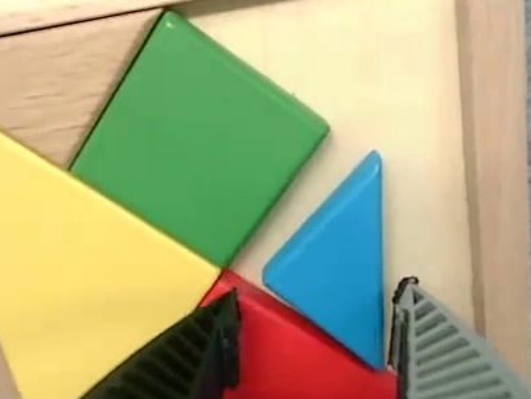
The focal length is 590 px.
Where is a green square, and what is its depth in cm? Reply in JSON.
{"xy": [198, 142], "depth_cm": 11.0}
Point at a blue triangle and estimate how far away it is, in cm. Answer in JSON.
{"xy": [337, 263], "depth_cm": 11.5}
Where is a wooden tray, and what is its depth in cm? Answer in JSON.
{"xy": [495, 105], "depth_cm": 11.0}
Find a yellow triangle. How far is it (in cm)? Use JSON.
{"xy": [48, 263], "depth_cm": 11.8}
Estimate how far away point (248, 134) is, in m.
0.110
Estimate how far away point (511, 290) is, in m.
0.124
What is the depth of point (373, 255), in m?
0.114
